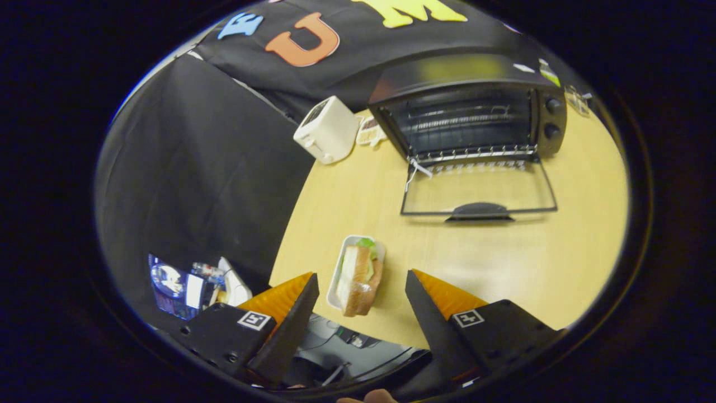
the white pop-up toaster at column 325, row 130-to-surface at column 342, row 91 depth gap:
18.6 cm
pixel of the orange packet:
not in the image
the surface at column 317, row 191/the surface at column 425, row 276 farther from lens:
the surface at column 317, row 191
